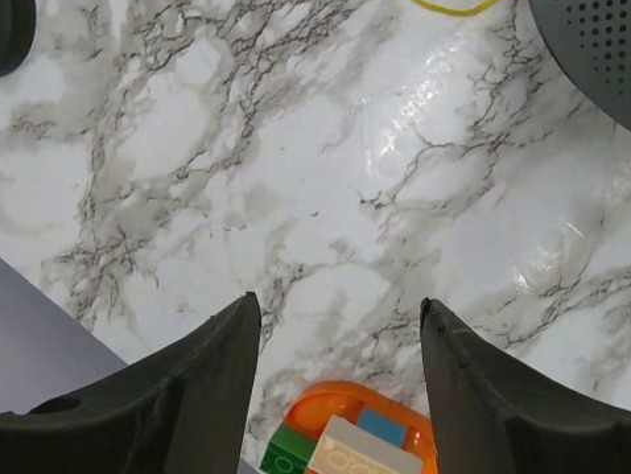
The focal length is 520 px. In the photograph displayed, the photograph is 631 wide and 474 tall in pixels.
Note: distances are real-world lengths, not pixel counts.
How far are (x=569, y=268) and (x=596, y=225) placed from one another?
29 mm

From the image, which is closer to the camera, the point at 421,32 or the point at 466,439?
the point at 466,439

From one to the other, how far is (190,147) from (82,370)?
22.9 cm

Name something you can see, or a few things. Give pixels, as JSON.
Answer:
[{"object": "yellow cable", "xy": [452, 12]}]

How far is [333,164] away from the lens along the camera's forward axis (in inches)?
12.30

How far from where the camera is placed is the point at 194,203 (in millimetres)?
360

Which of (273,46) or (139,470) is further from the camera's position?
(273,46)

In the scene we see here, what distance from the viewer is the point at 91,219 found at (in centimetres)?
39.9

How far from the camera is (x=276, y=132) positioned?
1.049 ft

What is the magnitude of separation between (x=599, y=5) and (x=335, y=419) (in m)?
0.262

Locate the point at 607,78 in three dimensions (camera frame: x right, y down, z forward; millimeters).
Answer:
(110, -60, 187)

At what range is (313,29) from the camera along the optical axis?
0.290 m

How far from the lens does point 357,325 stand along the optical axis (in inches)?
13.56

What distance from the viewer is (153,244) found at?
1.264 ft

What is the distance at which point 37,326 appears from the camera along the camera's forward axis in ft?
1.498

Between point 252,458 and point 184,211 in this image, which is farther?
point 252,458

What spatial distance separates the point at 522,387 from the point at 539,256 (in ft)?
0.736

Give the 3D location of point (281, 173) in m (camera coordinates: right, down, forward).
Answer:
(-0.020, -0.039, 0.327)
